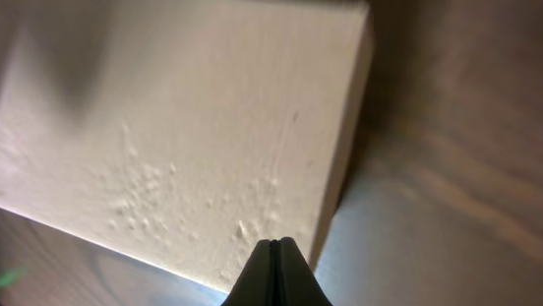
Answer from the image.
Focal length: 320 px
Question: Depth to the lid near (182, 116), please.
a) 16.0 centimetres
b) 3.6 centimetres
c) 7.6 centimetres
Answer: a

Question: Calculate the distance from the lid near (182, 116) to the surface at (343, 234).
a) 16.3 centimetres
b) 11.3 centimetres
Answer: a

Question: I'd like the distance from the camera to the surface at (339, 252).
a) 84.3 centimetres
b) 14.4 centimetres
c) 25.9 centimetres
d) 46.8 centimetres
Answer: c

